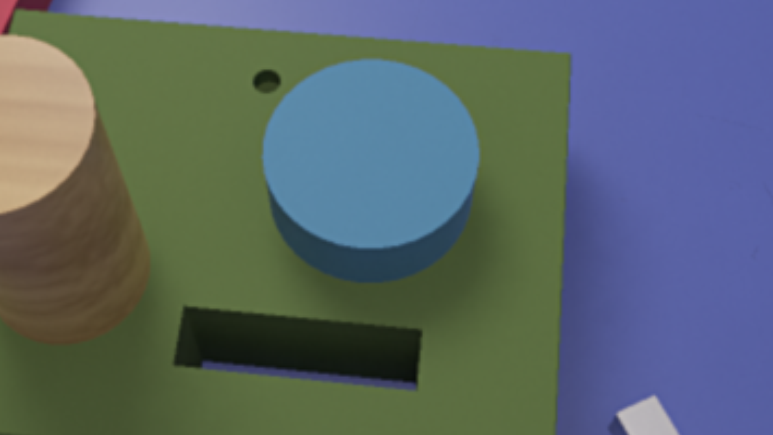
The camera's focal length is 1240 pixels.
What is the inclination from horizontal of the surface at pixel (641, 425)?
1 deg
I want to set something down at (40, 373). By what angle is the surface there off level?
0 deg
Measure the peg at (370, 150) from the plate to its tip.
1.7 centimeters
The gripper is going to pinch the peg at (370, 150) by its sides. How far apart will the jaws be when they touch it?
4.3 centimeters
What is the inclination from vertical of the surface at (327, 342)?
0 deg
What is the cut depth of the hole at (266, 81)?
0.5 centimeters
